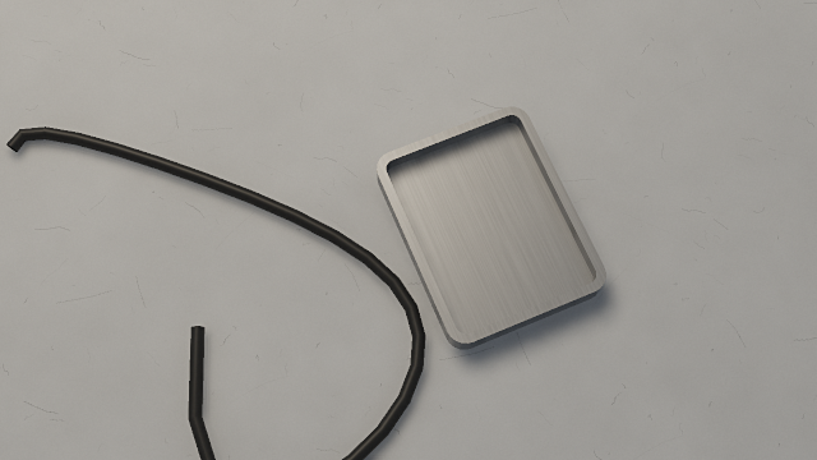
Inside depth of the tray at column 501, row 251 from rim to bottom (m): 0.009 metres
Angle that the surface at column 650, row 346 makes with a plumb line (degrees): 90 degrees
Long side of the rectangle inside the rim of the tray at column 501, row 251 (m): 0.096 metres
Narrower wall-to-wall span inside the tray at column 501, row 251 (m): 0.073 metres
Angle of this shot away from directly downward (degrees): 19 degrees
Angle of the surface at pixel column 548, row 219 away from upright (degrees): 90 degrees
